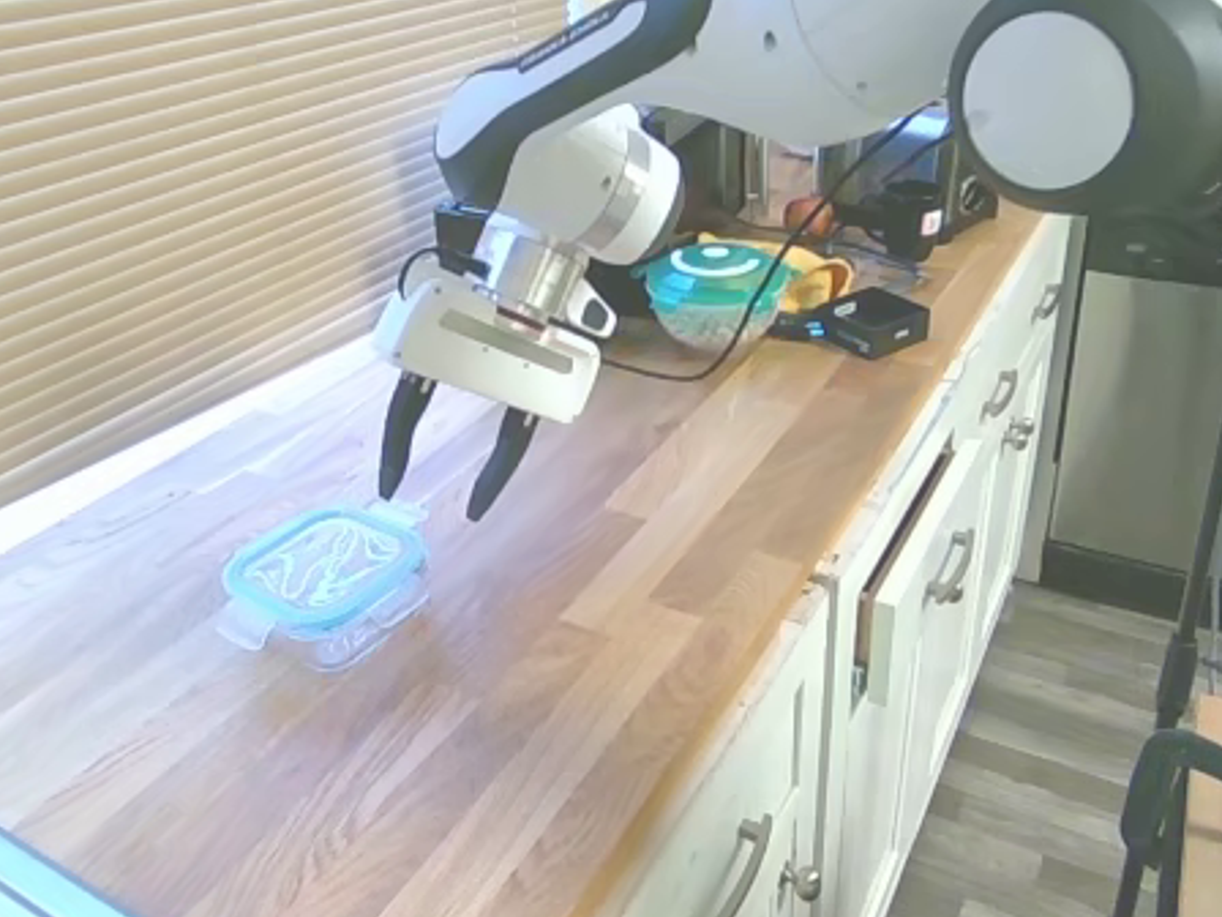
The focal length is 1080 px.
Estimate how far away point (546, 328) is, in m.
0.860
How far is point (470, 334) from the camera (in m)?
0.817
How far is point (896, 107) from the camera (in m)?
0.556
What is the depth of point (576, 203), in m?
0.722
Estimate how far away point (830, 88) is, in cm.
54.8
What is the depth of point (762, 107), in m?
0.579
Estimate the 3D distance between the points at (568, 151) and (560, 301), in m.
0.154
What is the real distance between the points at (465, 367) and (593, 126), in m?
0.213
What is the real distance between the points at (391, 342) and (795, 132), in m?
0.337
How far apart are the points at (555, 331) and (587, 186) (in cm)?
17.1
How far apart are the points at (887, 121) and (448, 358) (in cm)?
37.9
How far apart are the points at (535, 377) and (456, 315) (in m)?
0.095
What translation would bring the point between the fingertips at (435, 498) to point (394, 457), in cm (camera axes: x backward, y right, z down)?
3.8, -2.5, -3.5
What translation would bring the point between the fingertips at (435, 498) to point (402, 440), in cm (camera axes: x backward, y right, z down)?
4.4, -1.8, -4.8
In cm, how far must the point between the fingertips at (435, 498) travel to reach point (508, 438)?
7.6
